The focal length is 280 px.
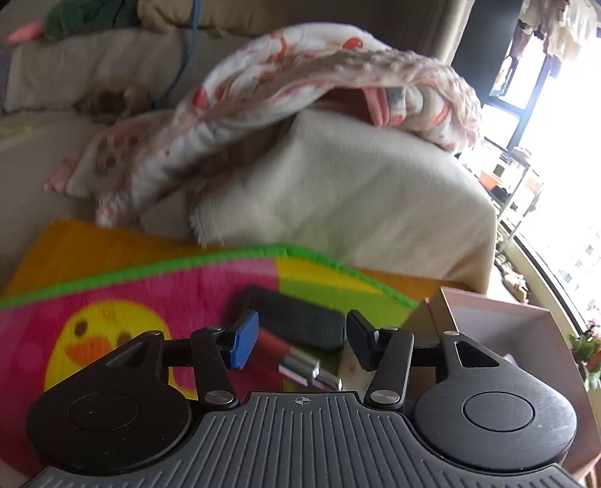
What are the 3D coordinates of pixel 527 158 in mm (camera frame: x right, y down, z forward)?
(1540, -608, 1373)

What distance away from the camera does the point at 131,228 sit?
273 mm

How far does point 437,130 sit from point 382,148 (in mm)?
111

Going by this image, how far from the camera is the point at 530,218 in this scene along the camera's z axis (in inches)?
65.79

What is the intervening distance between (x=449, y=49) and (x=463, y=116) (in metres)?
0.338

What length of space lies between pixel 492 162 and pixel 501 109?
61.6 cm

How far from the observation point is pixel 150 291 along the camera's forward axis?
0.190 metres

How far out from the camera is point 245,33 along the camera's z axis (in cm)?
60.8

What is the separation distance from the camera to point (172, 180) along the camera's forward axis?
0.273m

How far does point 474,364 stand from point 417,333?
13.7cm

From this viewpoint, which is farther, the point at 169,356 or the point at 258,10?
the point at 258,10

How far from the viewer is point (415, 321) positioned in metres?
0.206

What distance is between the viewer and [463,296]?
0.193 metres

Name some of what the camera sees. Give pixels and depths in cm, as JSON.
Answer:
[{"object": "duck-print mat", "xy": [113, 300], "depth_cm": 17.0}, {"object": "silver cap", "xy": [301, 362], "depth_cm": 16.1}, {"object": "flat black case", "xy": [297, 319], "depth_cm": 20.7}]

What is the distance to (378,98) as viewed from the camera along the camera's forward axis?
0.232 metres

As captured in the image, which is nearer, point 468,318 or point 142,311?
point 142,311

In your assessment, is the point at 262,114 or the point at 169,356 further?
the point at 262,114

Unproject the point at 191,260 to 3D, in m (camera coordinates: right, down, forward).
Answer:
(-0.093, 0.011, 0.226)
